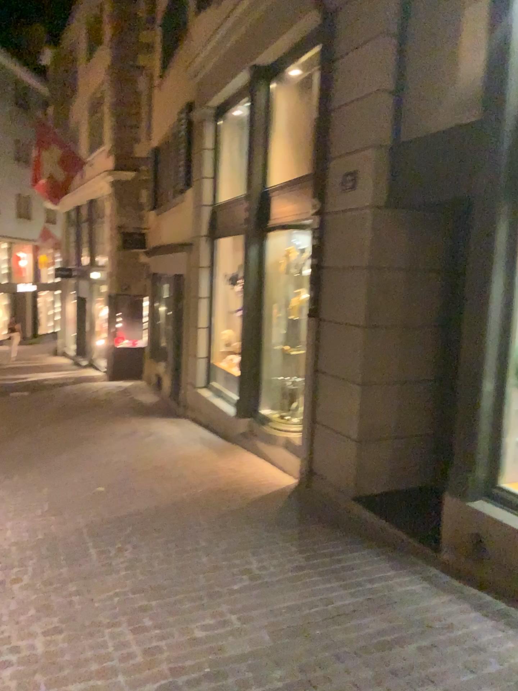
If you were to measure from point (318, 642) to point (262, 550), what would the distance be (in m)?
1.12

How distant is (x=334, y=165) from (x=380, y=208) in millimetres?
548

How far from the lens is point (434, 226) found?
4.40m

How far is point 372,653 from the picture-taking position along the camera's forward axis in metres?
2.71

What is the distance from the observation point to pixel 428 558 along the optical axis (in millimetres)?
3771

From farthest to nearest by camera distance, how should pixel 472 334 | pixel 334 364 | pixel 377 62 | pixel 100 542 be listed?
pixel 334 364
pixel 377 62
pixel 100 542
pixel 472 334

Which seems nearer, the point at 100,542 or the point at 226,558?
the point at 226,558

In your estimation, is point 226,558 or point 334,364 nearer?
point 226,558

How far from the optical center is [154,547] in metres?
3.90

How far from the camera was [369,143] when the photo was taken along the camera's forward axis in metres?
4.52

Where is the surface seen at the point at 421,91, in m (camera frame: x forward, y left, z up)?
(4.24, -1.20, 1.82)

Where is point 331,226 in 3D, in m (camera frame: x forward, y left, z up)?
(4.84, -0.62, 0.94)

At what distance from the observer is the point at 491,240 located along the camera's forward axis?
3.53 meters

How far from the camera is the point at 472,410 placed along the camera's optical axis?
367 cm

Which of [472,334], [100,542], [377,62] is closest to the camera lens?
[472,334]

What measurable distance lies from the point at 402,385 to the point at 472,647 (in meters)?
2.43

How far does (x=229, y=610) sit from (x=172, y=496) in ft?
6.41

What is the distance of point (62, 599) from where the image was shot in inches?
126

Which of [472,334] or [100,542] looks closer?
[472,334]

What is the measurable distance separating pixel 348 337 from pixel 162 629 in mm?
2691

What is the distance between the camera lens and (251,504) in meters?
4.79

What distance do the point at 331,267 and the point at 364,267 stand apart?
0.39 meters

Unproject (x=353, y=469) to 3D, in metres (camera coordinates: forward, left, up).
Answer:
(4.83, -0.80, -1.11)
